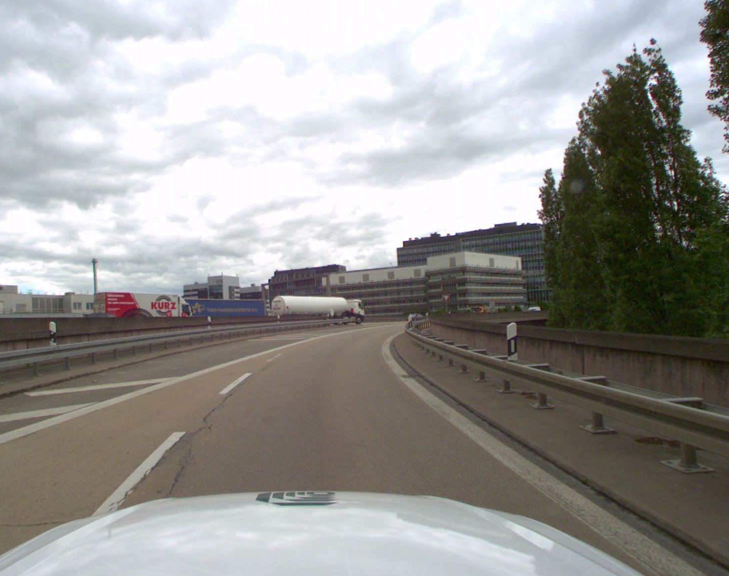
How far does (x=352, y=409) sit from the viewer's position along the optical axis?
24.8ft

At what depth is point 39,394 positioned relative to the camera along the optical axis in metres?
8.09

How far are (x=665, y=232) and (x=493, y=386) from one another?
15919 millimetres

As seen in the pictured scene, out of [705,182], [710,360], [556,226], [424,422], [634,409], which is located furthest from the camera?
[556,226]

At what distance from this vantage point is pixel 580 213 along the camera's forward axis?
35.2m

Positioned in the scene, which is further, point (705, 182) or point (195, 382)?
point (705, 182)

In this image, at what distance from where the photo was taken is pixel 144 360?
14.2 m

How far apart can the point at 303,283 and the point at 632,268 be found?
56.1m

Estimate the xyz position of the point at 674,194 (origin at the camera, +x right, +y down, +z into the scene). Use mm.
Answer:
(12096, -3623, 21828)

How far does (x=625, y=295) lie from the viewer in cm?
2158

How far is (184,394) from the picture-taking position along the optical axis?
859 cm

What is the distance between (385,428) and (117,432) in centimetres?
346

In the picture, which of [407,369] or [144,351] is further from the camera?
[144,351]

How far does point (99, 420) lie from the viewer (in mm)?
6321

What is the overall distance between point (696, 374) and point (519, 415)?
77.6 inches

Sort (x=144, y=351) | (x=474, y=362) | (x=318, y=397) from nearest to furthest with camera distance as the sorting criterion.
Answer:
(x=318, y=397) < (x=474, y=362) < (x=144, y=351)

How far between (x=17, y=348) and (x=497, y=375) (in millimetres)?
11044

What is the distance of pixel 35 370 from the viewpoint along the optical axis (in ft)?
36.6

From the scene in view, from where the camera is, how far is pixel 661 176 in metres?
23.3

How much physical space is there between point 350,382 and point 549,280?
3838cm

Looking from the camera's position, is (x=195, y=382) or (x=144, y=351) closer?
(x=195, y=382)

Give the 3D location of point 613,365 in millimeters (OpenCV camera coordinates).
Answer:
(3411, 1104, 7430)

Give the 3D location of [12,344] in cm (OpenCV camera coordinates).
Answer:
(-867, 136, 1064)
